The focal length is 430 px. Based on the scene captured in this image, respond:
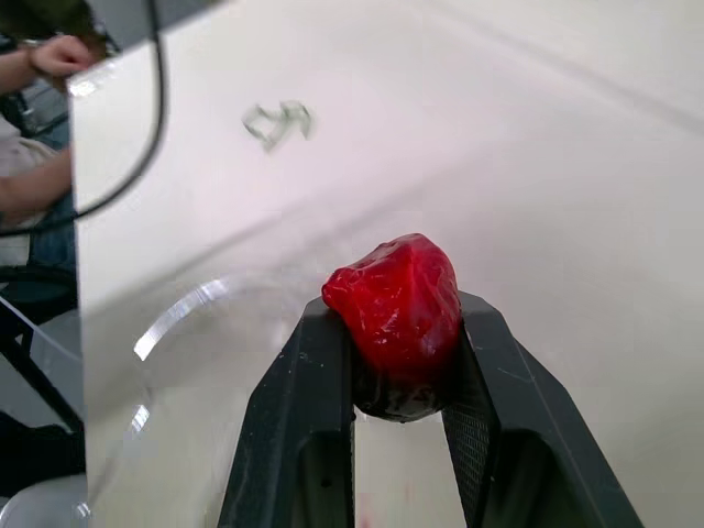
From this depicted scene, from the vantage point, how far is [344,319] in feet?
0.24

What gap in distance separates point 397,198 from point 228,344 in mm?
137

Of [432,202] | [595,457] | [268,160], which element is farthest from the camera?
[268,160]

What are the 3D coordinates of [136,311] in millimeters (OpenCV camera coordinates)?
(-144, 31, 287)

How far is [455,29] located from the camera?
381 millimetres

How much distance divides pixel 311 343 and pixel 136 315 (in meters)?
0.26

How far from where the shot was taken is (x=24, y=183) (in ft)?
2.76

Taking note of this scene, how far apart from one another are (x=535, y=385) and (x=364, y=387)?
0.03 metres

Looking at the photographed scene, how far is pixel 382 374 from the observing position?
6.9 centimetres

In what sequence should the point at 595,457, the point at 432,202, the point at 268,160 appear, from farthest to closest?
the point at 268,160 → the point at 432,202 → the point at 595,457

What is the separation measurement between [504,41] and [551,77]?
0.07 meters

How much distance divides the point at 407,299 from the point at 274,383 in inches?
0.96

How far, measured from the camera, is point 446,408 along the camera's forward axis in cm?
7.9

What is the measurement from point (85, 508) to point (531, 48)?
0.42 metres

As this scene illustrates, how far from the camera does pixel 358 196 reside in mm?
289

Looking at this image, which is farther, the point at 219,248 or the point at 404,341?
the point at 219,248

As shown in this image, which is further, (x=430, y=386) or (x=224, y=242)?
(x=224, y=242)

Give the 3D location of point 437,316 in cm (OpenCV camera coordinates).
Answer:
(1.4, 0.8, 7.0)

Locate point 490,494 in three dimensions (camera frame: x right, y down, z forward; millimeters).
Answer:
(20, 34, 63)

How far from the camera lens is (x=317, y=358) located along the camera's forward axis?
66 mm

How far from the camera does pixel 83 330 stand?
0.964ft

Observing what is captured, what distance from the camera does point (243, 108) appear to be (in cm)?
40.2

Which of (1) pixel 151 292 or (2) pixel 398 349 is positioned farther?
(1) pixel 151 292
